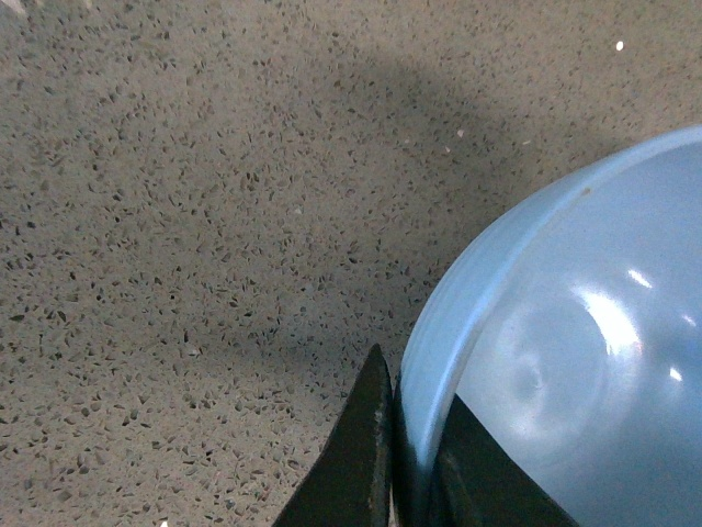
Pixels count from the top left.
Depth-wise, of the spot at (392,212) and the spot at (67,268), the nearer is the spot at (67,268).
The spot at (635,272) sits 13.4cm from the camera.
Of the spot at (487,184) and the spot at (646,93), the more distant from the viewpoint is the spot at (646,93).
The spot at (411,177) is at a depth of 18.4cm.
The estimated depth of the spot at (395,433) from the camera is 8.0cm.
